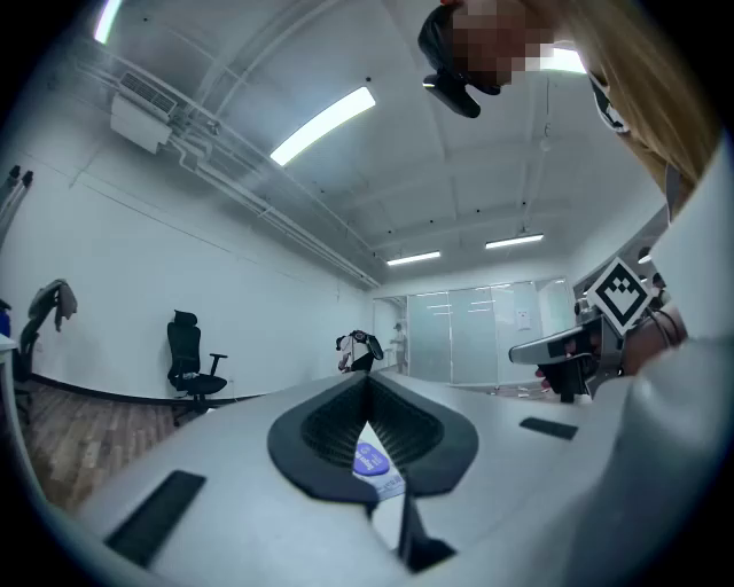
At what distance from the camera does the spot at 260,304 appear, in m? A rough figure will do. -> About 2.39 meters.
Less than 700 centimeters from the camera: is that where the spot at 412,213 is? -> Yes
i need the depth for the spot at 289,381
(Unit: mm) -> Depth: 2631 millimeters.
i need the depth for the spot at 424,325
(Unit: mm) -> It's roughly 4145 millimeters from the lens.
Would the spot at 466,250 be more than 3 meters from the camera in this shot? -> Yes
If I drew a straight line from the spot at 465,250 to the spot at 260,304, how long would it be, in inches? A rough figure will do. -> Looks like 186 inches.
